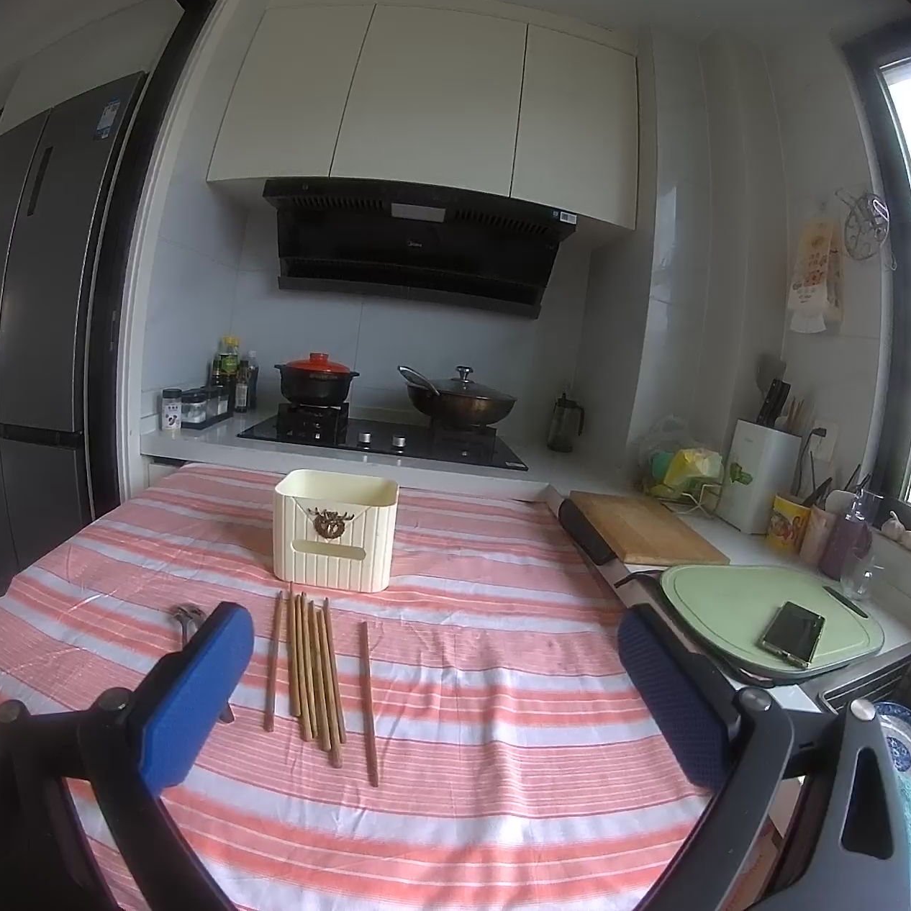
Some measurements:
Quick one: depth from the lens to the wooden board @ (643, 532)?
70.3 cm

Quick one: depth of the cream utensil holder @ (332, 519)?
53.9 cm

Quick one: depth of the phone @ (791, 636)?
37.7 cm

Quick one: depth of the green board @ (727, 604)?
47.8 cm

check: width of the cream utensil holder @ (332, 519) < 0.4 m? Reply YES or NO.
YES

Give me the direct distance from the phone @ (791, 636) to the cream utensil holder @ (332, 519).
59.9 cm

